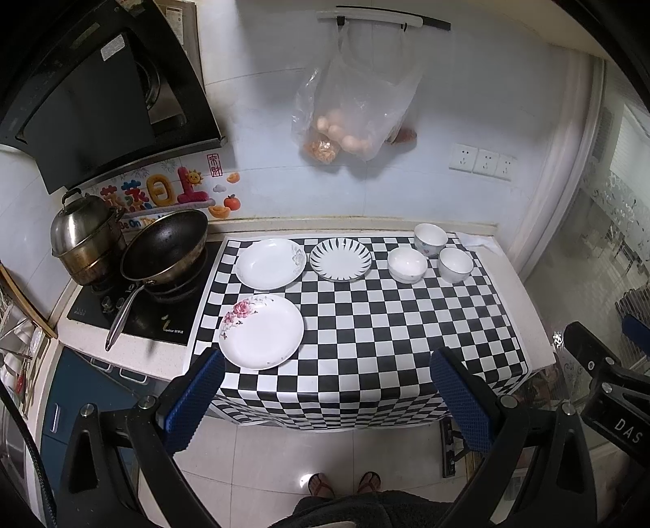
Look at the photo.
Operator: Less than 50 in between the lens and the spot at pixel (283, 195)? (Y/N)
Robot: Y.
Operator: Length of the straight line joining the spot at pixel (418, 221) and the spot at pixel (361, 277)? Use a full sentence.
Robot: Measured point to point, the spot at pixel (418, 221) and the spot at pixel (361, 277) are 12.3 in apart.
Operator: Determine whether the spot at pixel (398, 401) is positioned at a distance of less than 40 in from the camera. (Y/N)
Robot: Y.
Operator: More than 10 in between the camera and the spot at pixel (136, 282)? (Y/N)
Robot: Y.
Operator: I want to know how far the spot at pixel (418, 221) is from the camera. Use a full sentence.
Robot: Along the camera's viewing axis, the spot at pixel (418, 221) is 31.4 in out.
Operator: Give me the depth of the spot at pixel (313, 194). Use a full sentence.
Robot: Seen from the camera, the spot at pixel (313, 194) lies at a depth of 29.2 in.
